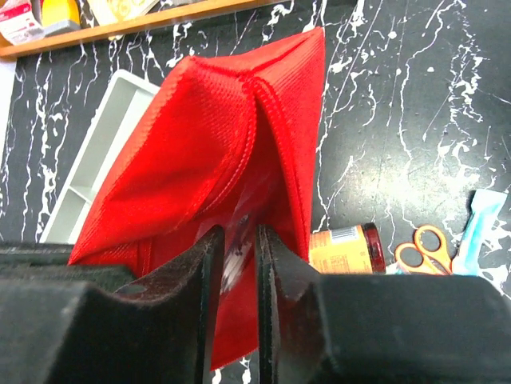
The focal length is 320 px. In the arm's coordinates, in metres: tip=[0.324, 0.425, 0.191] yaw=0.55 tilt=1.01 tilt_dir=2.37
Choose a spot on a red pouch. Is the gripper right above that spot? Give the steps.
Red pouch: at (219, 151)
Going straight down, the gripper lands at: (239, 230)
Gap right in the image ≈ 0.013 m, ignoring height (the point only appears left of the landing spot because of the viewpoint)
Gap up in the image ≈ 0.027 m
Image right, in the arm's axes = (cos(yaw), sin(yaw)) = (cos(0.55), sin(0.55)) = (0.853, 0.523)
Image up, in the arm's axes = (-sin(yaw), cos(yaw)) = (-0.523, 0.853)
Move = gap right × image right + gap up × image up = 0.013 × (0.853, 0.523) + 0.027 × (-0.523, 0.853) = (-0.003, 0.030) m
Goal = tip + move = (0.324, 0.425) + (-0.003, 0.030) = (0.321, 0.455) m
Distance to move = √((-0.003)² + 0.030²) = 0.030 m
Lined up (within 0.02 m)? 0.030 ≥ 0.02, so no
